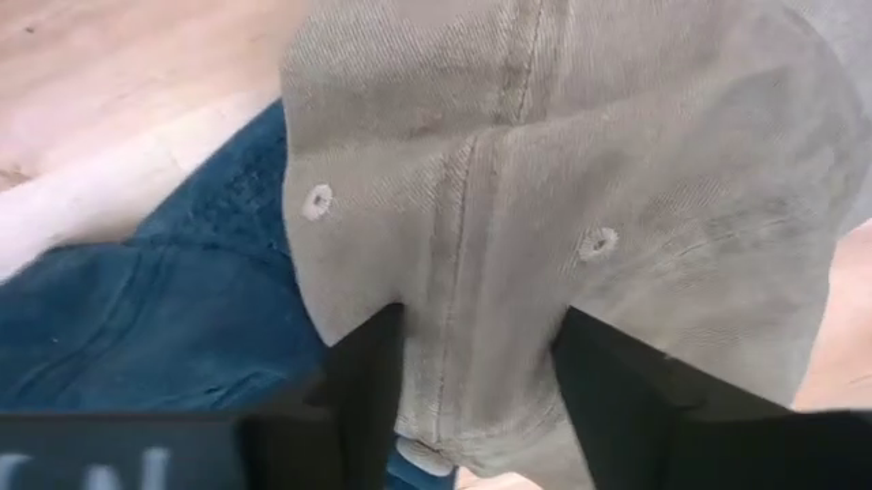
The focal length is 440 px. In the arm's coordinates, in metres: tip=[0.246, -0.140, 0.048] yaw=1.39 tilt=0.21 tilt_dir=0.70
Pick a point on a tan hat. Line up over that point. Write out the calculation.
Tan hat: at (592, 155)
Going straight down, the gripper lands at: (480, 325)
Gap right in the image: about 0.022 m
Gap up in the image: about 0.043 m
Image right, in the arm's axes = (cos(yaw), sin(yaw)) = (cos(1.39), sin(1.39)) = (0.180, 0.984)
Image up, in the arm's axes = (-sin(yaw), cos(yaw)) = (-0.984, 0.180)
Move = gap right * image right + gap up * image up = 0.022 * (0.180, 0.984) + 0.043 * (-0.984, 0.180) = (-0.038, 0.029) m
New position = tip + move = (0.246, -0.140) + (-0.038, 0.029) = (0.208, -0.111) m
Length of the move = sqrt((-0.038)^2 + 0.029^2) = 0.048 m
Lined up before the move (within 0.02 m)? 0.048 >= 0.02, so no
